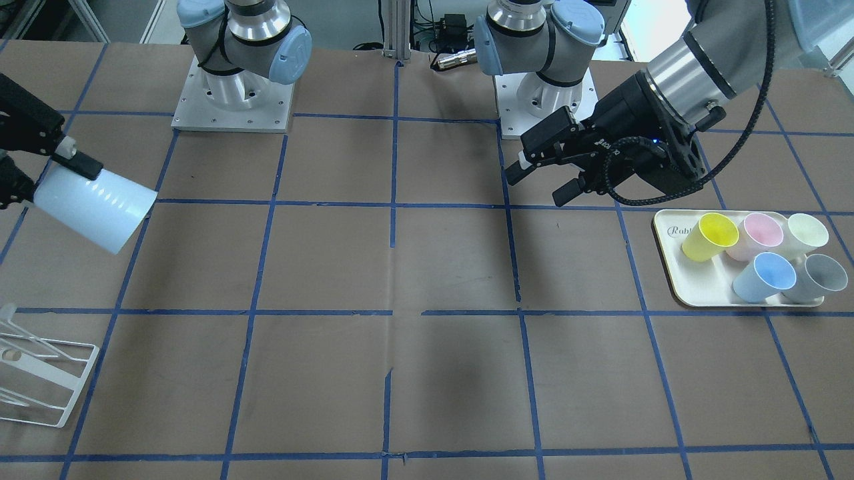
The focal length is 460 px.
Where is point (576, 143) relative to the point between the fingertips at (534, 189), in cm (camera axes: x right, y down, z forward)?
2.7, -3.9, -7.8
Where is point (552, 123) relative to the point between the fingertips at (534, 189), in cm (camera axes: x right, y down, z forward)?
-0.2, -5.7, -9.0
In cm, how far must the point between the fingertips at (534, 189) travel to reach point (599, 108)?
12.7
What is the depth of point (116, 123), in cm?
104.4
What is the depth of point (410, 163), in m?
1.027
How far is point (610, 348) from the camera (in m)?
0.836
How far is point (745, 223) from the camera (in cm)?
91.1
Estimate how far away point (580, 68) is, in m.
0.997
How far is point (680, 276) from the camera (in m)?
0.911
